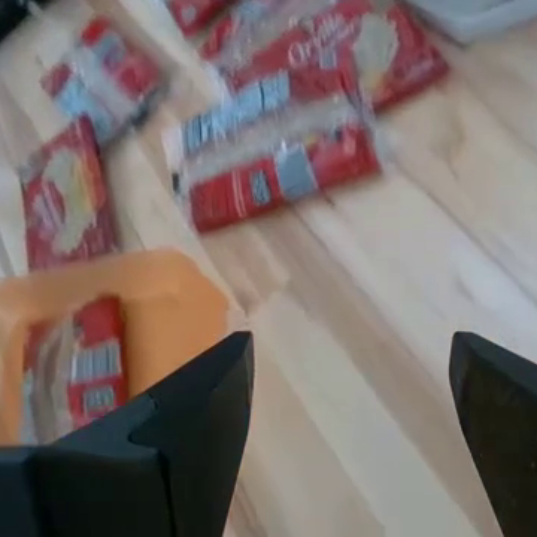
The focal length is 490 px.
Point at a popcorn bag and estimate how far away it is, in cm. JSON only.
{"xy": [103, 84], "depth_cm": 50.1}
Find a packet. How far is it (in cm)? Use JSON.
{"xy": [73, 364], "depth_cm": 35.9}
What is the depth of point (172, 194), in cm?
42.9
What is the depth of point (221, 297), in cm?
37.5
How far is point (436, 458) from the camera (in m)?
0.284
